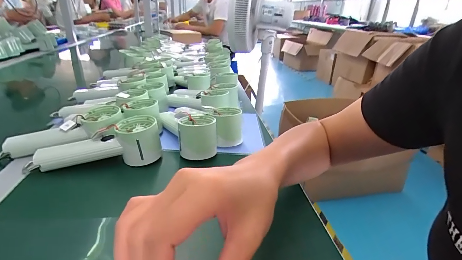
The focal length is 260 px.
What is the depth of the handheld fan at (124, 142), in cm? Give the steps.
Opposite edges: (26, 164), (161, 156)
Real size ≈ 21.1 cm
Size in the image = √((161 - 26)² + (164 - 156)²) = 135 px
Distance = focal length · real size / size in the image = 260 · 21.1 / 135 = 40.6 cm
